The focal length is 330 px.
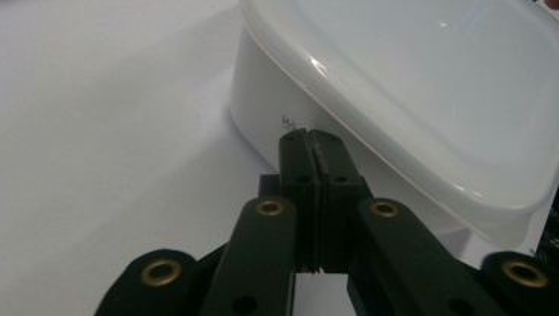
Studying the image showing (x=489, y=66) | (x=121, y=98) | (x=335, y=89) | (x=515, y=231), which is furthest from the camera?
(x=515, y=231)

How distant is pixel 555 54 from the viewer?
0.13m

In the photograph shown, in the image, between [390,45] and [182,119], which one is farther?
[182,119]

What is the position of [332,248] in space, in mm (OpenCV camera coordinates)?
(12, 21, 76)

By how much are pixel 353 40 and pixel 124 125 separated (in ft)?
0.31

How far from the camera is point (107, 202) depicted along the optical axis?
0.388ft

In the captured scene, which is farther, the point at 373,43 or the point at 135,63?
the point at 135,63

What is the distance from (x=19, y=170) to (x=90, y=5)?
88 mm

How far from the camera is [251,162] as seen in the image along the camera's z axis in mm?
142

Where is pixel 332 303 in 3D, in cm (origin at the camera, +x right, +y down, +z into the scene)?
(2.0, 5.5, 12.3)

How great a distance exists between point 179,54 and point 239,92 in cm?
4.8

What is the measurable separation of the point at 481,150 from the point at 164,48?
13.9cm

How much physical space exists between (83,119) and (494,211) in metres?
0.14

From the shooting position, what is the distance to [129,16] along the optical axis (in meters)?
0.16

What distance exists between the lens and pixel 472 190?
0.09 metres

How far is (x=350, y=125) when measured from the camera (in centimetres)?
8.9

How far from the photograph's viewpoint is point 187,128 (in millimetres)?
141

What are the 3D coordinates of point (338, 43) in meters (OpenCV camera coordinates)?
(0.018, -0.035, 0.101)

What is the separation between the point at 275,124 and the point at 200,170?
3.8 centimetres

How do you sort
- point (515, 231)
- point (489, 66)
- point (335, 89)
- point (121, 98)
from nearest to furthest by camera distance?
point (335, 89) → point (489, 66) → point (121, 98) → point (515, 231)

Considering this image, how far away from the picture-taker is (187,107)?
146 millimetres

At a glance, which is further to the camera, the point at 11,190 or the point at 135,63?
the point at 135,63

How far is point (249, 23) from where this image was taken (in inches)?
4.02
